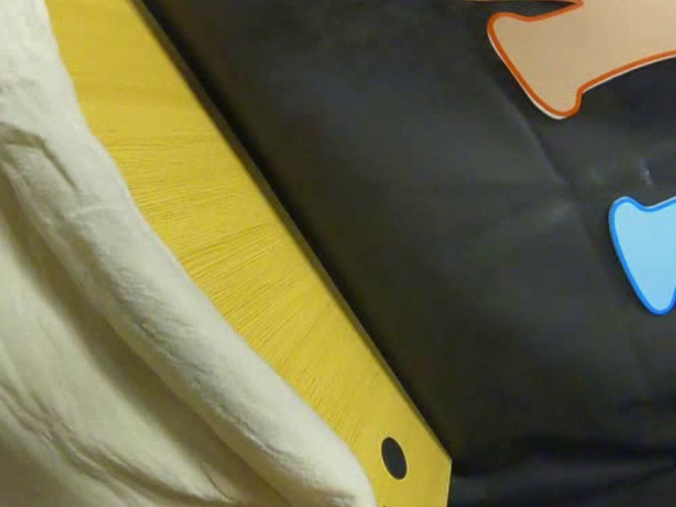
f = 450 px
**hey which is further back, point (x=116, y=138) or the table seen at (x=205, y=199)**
the table seen at (x=205, y=199)

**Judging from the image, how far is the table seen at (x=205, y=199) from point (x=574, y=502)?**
31.4 inches

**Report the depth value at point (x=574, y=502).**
22.6 inches

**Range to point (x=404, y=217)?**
19.2 inches

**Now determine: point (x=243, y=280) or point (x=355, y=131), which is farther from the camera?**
point (x=355, y=131)

